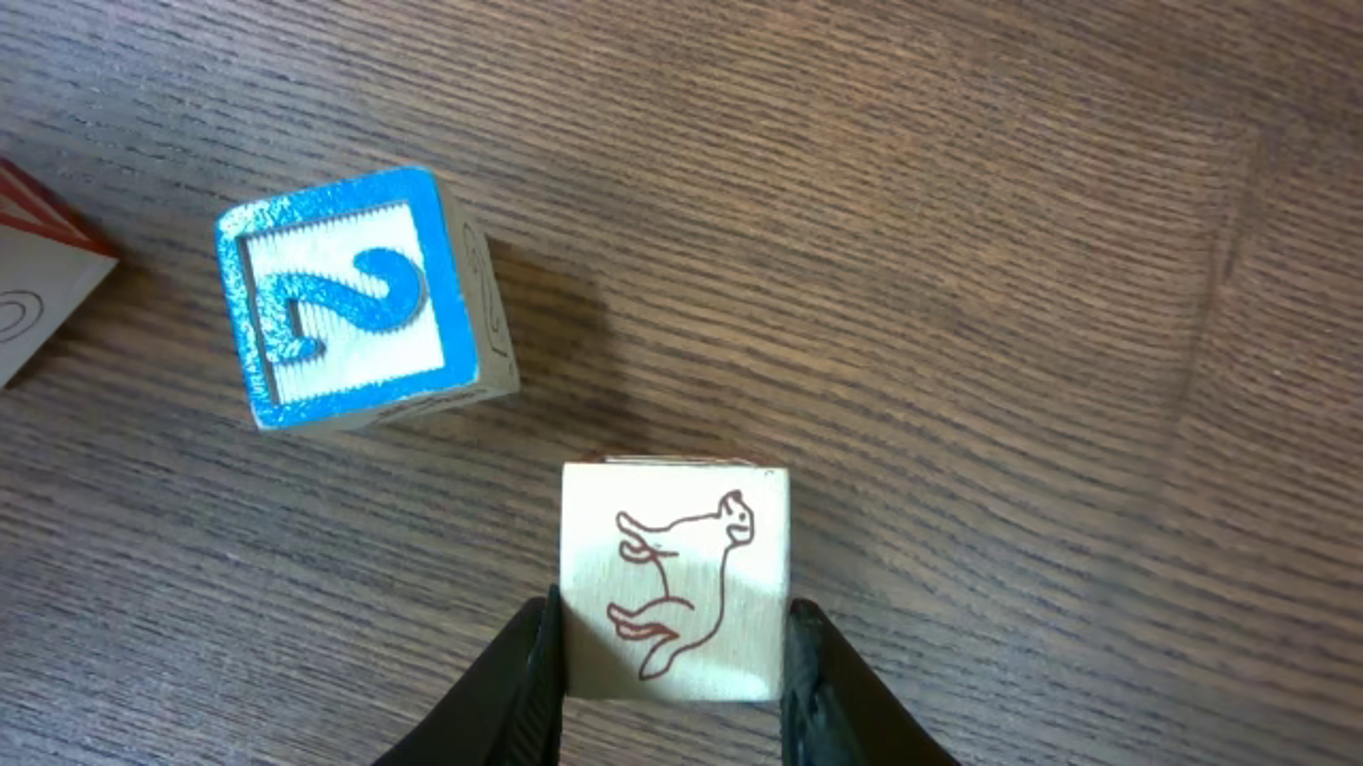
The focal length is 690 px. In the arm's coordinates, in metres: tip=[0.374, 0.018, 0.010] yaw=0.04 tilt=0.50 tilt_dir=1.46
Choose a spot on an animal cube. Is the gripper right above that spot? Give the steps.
Animal cube: pixel (671, 541)
Spot straight below the gripper: (672, 635)
Error right in the picture ≈ 0.000 m
Error up in the picture ≈ 0.014 m
Picture right, in the arm's axes = (cos(yaw), sin(yaw)) = (cos(0.04), sin(0.04)) = (0.999, 0.040)
Picture up, in the arm's axes = (-sin(yaw), cos(yaw)) = (-0.040, 0.999)
Move = error right × picture right + error up × picture up = 0.000 × (0.999, 0.040) + 0.014 × (-0.040, 0.999) = (-0.001, 0.014) m
New position = tip + move = (0.374, 0.018) + (-0.001, 0.014) = (0.373, 0.032) m
Distance to move = √((-0.001)² + 0.014²) = 0.014 m
Lined up (within 0.02 m)? 0.014 < 0.02, so yes
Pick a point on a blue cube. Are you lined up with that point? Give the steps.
Blue cube: pixel (350, 298)
Spot straight below the gripper: (672, 635)
Error right in the picture ≈ -0.042 m
Error up in the picture ≈ 0.045 m
Picture right, in the arm's axes = (cos(yaw), sin(yaw)) = (cos(0.04), sin(0.04)) = (0.999, 0.040)
Picture up, in the arm's axes = (-sin(yaw), cos(yaw)) = (-0.040, 0.999)
Move = error right × picture right + error up × picture up = -0.042 × (0.999, 0.040) + 0.045 × (-0.040, 0.999) = (-0.044, 0.043) m
New position = tip + move = (0.374, 0.018) + (-0.044, 0.043) = (0.330, 0.061) m
Distance to move = √((-0.044)² + 0.043²) = 0.062 m
Lined up (within 0.02 m)? 0.062 ≥ 0.02, so no
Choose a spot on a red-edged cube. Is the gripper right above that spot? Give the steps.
Red-edged cube: pixel (33, 269)
Spot straight below the gripper: (672, 635)
Error right in the picture ≈ -0.094 m
Error up in the picture ≈ 0.052 m
Picture right, in the arm's axes = (cos(yaw), sin(yaw)) = (cos(0.04), sin(0.04)) = (0.999, 0.040)
Picture up, in the arm's axes = (-sin(yaw), cos(yaw)) = (-0.040, 0.999)
Move = error right × picture right + error up × picture up = -0.094 × (0.999, 0.040) + 0.052 × (-0.040, 0.999) = (-0.096, 0.048) m
New position = tip + move = (0.374, 0.018) + (-0.096, 0.048) = (0.278, 0.066) m
Distance to move = √((-0.096)² + 0.048²) = 0.107 m
Lined up (within 0.02 m)? 0.107 ≥ 0.02, so no
